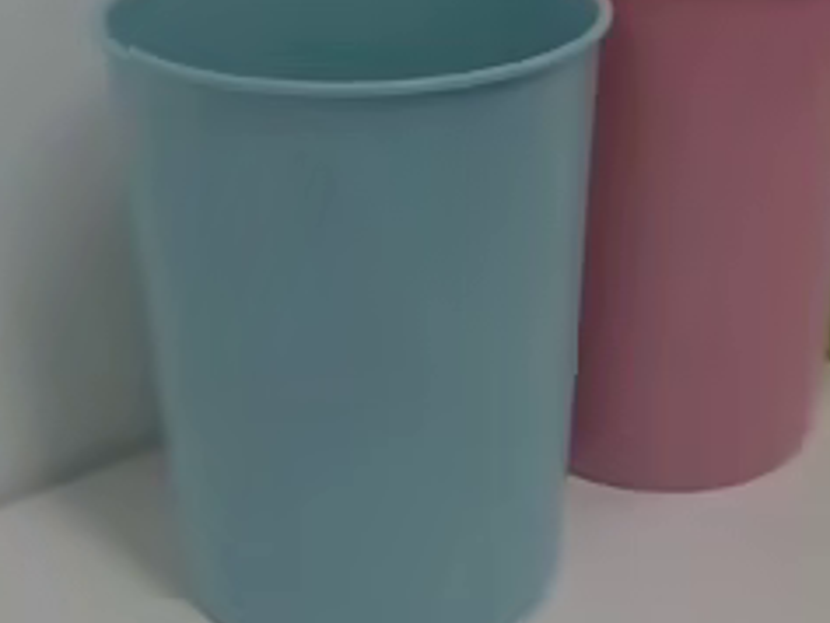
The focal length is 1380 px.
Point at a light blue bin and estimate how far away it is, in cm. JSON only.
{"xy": [362, 229], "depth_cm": 40.2}
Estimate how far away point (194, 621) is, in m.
0.522
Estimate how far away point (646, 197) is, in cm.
52.4
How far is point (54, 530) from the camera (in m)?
0.569
